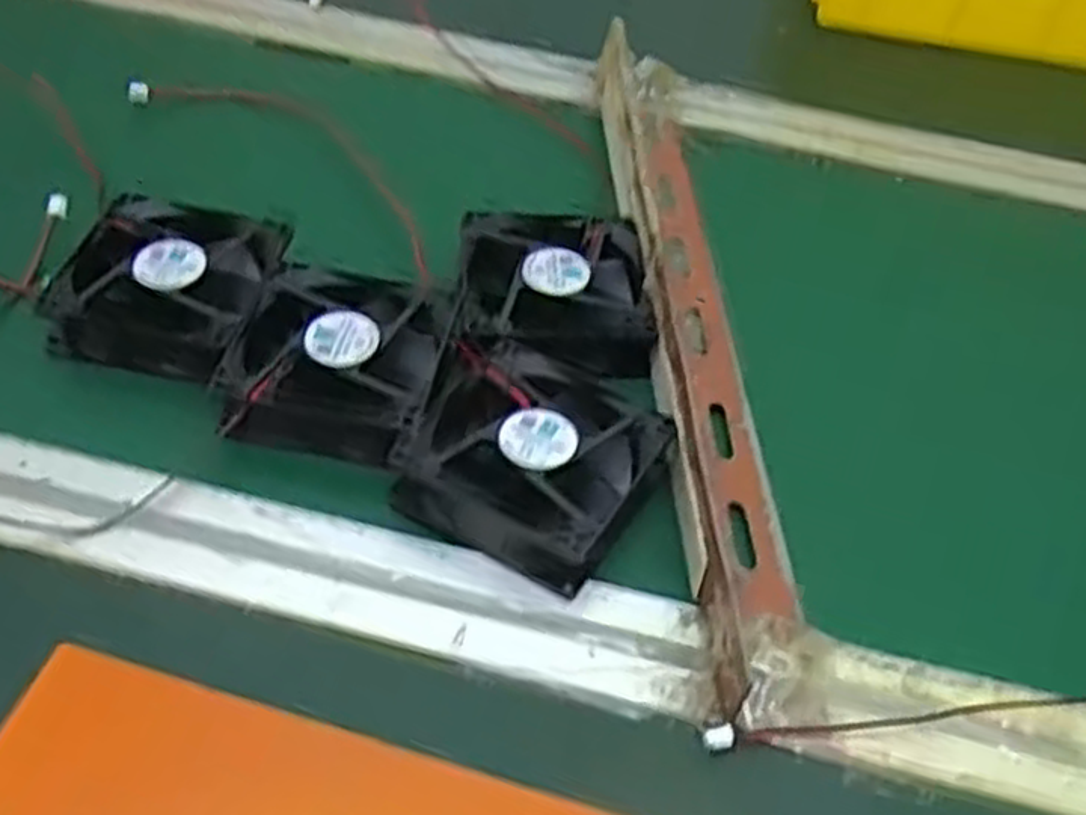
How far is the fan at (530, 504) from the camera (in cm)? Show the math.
Endpoints: (426, 410), (635, 514)
Real span ≈ 8.7 cm
Span in pixels = √((635 − 426)² + (514 − 410)²) = 233 px
Focal length ≈ 1100 px
Depth = focal length × real span / span in pixels = 1100 × 8.7 / 233 = 41.1 cm
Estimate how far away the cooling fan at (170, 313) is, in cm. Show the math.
Endpoints: (48, 349), (292, 229)
Real span ≈ 11.2 cm
Span in pixels = √((292 − 48)² + (349 − 229)²) = 272 px
Depth = focal length × real span / span in pixels = 1100 × 11.2 / 272 = 45.3 cm
